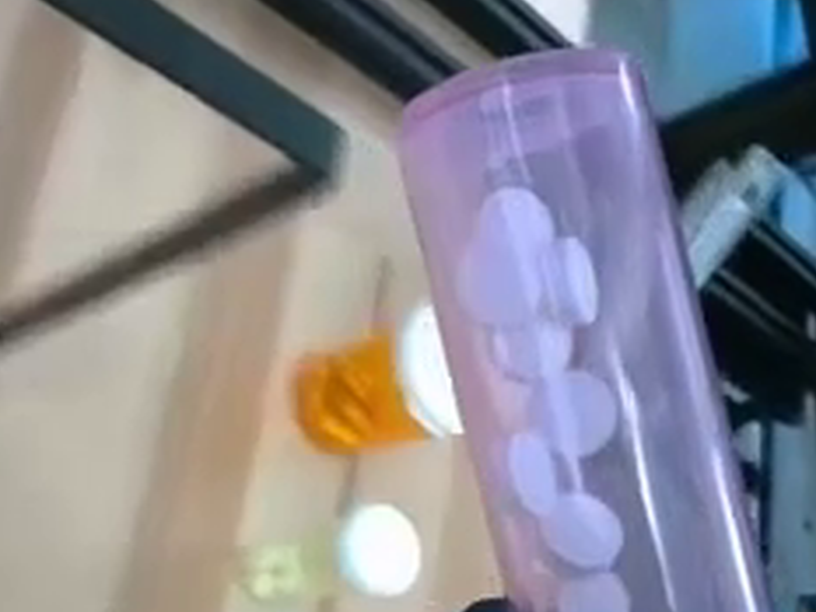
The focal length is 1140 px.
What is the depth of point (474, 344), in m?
0.09
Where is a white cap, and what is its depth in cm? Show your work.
Position in the image: (376, 547)
Edges: (379, 505), (379, 596)
Size in the image = 596 − 505 = 91 px
True size ≈ 2.7 cm
Distance from the camera = focal length × true size / size in the image = 1140 × 2.7 / 91 = 33.8 cm
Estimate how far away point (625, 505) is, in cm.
9.2
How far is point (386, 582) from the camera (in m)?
0.34
